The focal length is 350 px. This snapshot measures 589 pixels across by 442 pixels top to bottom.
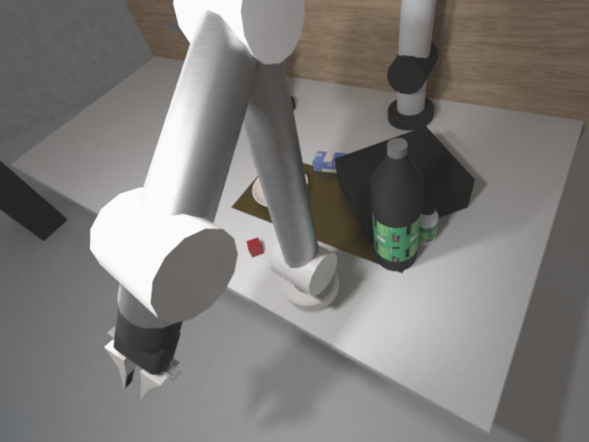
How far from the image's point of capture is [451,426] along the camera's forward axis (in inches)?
43.73

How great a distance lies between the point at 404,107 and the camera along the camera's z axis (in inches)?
38.88

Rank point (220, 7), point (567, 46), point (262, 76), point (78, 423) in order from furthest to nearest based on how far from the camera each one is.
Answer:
1. point (78, 423)
2. point (567, 46)
3. point (262, 76)
4. point (220, 7)

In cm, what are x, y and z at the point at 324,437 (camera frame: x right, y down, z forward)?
(9.8, 71.6, 116.5)

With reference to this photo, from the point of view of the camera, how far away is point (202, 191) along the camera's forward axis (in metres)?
0.314

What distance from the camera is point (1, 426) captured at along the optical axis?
1.427 m

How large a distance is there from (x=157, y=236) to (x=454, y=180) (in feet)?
2.145

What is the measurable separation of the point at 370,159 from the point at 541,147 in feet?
1.420

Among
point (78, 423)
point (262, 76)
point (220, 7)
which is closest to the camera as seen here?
point (220, 7)

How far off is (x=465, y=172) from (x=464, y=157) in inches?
6.99

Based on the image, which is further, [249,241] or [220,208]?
[220,208]

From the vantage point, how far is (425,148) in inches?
32.45

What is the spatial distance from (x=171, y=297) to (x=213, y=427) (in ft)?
3.914

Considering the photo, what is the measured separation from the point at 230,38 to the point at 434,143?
635mm

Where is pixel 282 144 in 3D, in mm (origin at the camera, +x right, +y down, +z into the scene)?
(-16, -99, 453)

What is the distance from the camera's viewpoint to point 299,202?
0.534 metres

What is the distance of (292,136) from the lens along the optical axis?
46.0 cm

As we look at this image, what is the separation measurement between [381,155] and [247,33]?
22.58 inches

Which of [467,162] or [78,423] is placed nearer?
[467,162]

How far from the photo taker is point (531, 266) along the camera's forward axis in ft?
2.286

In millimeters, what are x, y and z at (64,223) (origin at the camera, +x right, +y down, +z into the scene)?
(-1393, 16, 2136)

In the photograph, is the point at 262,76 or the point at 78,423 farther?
the point at 78,423

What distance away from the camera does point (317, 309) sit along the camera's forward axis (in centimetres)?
72.9
